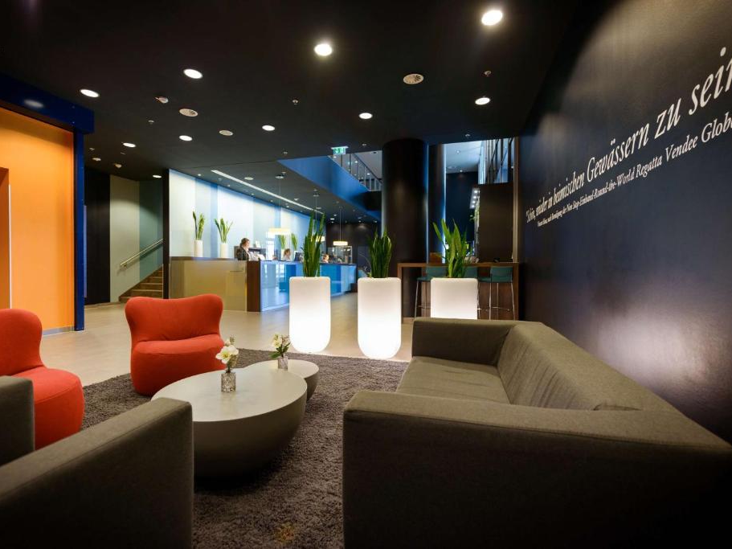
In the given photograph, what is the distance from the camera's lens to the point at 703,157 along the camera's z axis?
160cm

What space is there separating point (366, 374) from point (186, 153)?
6.41 meters

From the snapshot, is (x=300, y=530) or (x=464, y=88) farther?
(x=464, y=88)

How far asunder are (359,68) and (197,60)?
1.86 m

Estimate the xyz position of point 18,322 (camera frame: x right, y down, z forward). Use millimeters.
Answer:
(-2138, 296, 2097)

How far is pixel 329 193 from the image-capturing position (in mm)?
11241

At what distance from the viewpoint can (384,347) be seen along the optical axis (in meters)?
3.67

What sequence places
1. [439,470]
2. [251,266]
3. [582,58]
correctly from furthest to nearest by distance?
1. [251,266]
2. [582,58]
3. [439,470]

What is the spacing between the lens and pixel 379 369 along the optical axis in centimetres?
338

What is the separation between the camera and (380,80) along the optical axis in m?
4.39

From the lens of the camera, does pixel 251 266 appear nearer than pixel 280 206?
Yes

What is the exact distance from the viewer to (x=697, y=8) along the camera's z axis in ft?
5.49

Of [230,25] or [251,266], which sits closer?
[230,25]

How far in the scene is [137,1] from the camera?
3.04 meters

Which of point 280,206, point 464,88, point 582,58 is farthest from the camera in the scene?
point 280,206

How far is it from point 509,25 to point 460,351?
321 centimetres

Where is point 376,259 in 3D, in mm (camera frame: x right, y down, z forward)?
(112, -167, 3800)

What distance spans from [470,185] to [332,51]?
11.4 meters

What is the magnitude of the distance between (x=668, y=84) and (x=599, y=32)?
1.23m

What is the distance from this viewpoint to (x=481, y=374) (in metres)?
2.17

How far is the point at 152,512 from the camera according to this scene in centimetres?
86

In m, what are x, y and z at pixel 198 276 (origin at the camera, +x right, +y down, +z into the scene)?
(-4.10, 0.04, 8.41)

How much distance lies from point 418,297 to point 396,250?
1.00m
